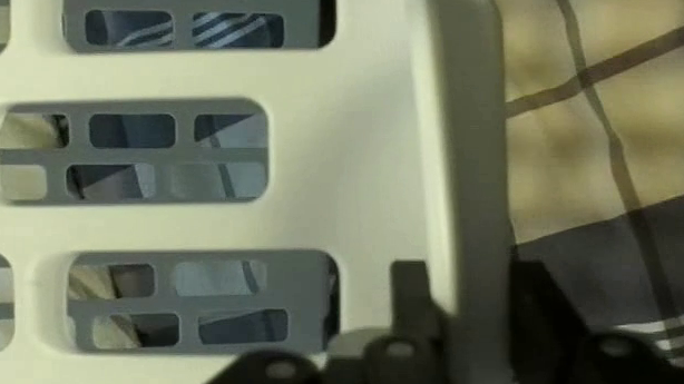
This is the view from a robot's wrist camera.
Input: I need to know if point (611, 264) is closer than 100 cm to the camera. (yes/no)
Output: Yes.
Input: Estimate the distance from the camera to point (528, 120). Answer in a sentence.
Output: The photo places point (528, 120) at a depth of 50 cm.
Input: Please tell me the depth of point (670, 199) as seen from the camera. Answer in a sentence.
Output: From where the picture was taken, point (670, 199) is about 45 cm away.
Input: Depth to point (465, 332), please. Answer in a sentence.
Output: Point (465, 332) sits 15 cm from the camera.
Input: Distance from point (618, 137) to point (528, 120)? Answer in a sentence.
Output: From point (528, 120) to point (618, 137) it is 6 cm.
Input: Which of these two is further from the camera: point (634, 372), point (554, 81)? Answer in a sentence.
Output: In terms of distance to the camera, between point (634, 372) and point (554, 81) the larger belongs to point (554, 81).
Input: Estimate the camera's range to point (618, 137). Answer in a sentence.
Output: From the viewpoint of this photo, point (618, 137) is 46 cm away.
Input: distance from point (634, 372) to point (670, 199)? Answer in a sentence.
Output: Between point (634, 372) and point (670, 199), the distance is 35 cm.
